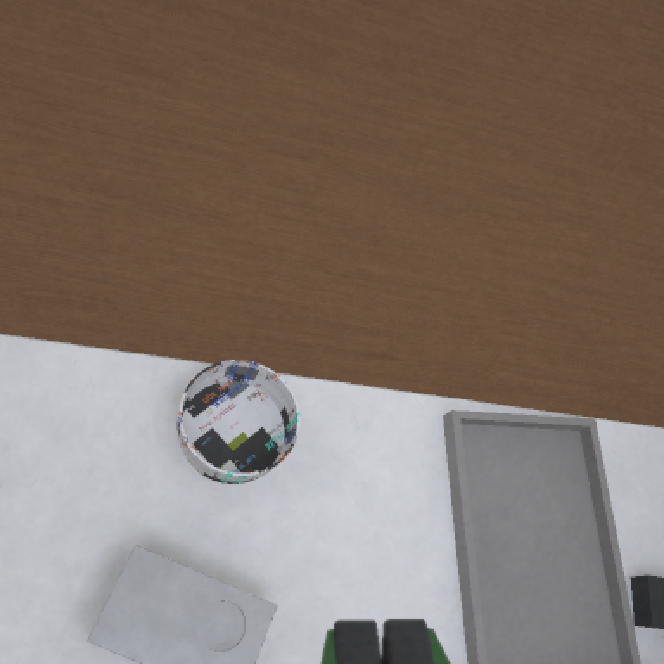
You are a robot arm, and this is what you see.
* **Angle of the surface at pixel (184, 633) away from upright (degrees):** 90
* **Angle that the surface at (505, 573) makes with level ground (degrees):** 0
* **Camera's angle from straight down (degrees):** 30
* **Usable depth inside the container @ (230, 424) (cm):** 3.4
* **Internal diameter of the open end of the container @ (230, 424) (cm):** 7.9
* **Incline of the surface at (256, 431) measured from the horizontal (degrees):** 0
